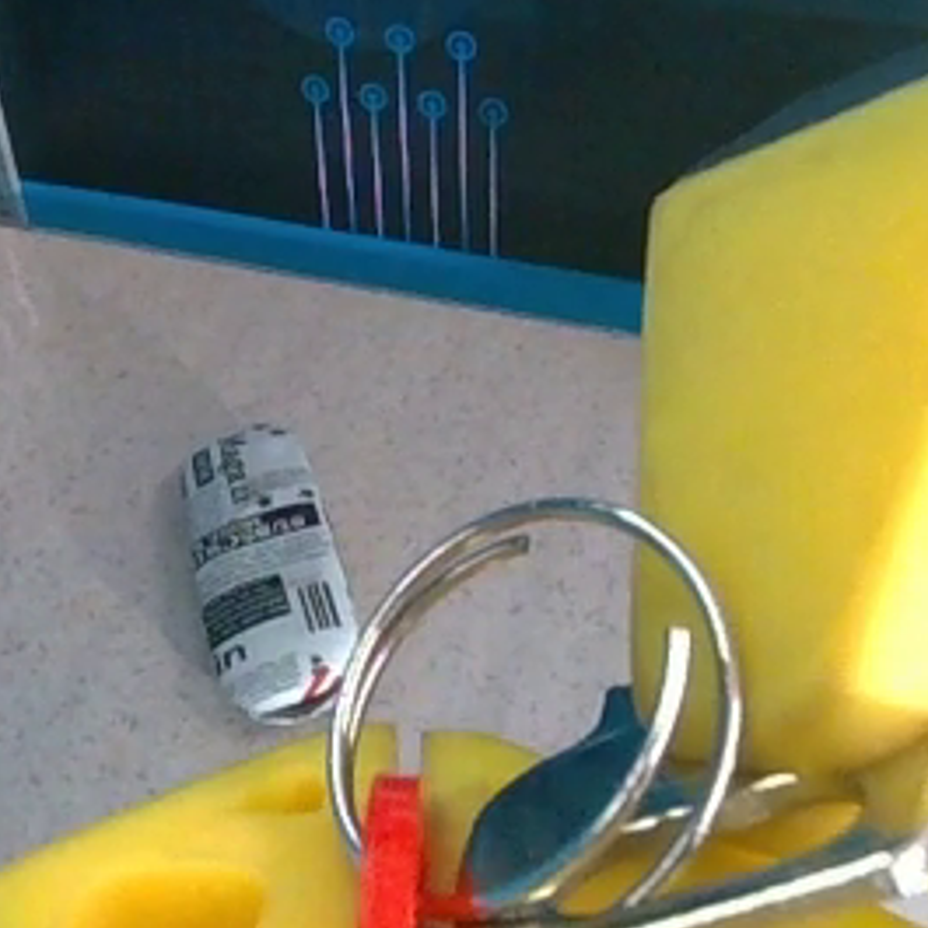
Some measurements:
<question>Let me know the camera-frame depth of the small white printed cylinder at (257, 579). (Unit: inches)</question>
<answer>22.3 in</answer>
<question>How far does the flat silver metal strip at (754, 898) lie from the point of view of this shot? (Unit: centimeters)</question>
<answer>5.8 cm</answer>
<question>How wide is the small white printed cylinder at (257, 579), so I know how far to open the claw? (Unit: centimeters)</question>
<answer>6.1 cm</answer>
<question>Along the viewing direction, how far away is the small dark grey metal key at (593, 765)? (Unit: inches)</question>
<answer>2.7 in</answer>
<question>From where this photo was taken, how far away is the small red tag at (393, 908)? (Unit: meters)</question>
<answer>0.064 m</answer>
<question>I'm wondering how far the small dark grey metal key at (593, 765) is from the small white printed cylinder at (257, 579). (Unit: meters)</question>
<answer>0.508 m</answer>
